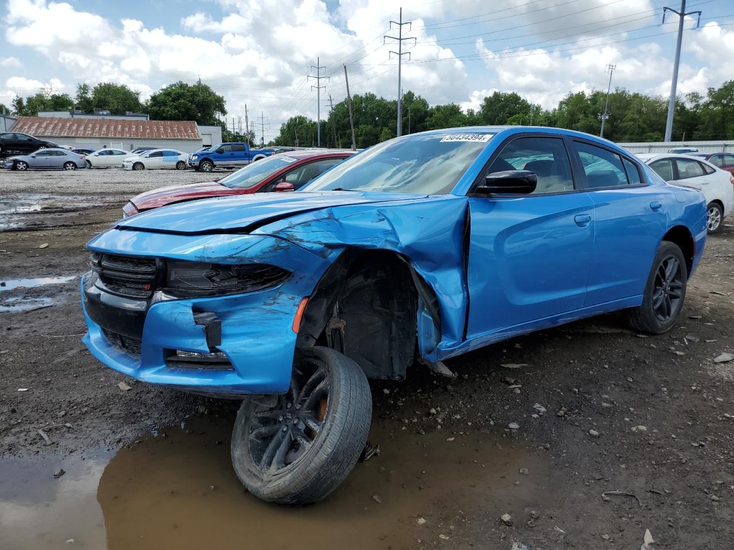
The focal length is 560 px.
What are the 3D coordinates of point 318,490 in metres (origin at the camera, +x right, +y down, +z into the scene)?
(-0.20, 0.90, 2.33)

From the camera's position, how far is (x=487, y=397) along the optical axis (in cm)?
362

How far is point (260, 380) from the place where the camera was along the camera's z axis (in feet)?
7.52

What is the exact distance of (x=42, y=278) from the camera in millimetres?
6574

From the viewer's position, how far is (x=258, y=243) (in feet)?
7.59

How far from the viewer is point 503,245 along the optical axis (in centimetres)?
315

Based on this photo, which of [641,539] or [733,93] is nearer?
[641,539]

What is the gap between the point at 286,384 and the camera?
2326mm

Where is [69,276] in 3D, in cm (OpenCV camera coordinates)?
(-357, 2, 673)

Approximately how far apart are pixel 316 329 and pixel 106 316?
988 millimetres

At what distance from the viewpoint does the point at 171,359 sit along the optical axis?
95.1 inches

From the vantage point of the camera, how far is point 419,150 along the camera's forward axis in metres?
3.75

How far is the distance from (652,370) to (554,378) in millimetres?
771

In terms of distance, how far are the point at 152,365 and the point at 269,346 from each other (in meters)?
0.57

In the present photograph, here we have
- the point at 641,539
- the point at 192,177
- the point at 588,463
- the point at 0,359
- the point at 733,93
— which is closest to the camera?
the point at 641,539

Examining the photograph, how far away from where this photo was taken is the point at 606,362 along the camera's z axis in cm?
418

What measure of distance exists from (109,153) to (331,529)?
125ft

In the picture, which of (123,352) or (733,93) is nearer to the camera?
(123,352)

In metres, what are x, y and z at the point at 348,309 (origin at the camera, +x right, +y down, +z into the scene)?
(-0.10, 0.18, 2.94)

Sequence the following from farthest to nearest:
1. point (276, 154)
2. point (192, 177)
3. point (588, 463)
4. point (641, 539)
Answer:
point (192, 177) > point (276, 154) > point (588, 463) > point (641, 539)

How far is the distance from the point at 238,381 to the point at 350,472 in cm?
74

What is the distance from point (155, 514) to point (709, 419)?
10.1 feet

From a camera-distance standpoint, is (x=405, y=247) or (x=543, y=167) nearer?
(x=405, y=247)
